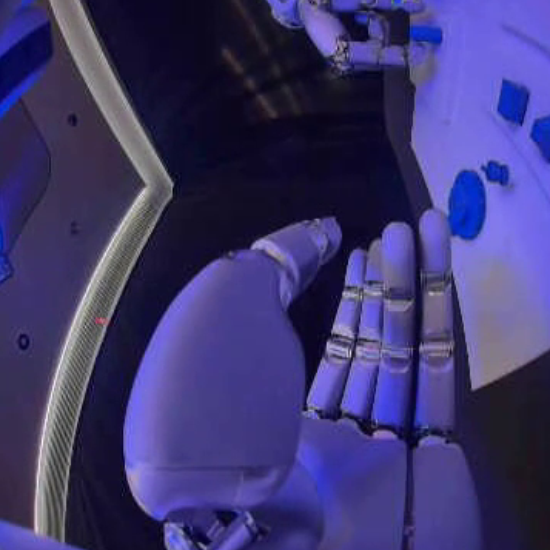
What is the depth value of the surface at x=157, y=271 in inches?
Approx. 41.4 inches

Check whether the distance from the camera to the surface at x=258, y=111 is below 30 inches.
No

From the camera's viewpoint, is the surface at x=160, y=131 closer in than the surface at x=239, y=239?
No

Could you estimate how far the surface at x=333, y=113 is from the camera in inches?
Approx. 37.0 inches

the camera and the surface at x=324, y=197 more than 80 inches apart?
No

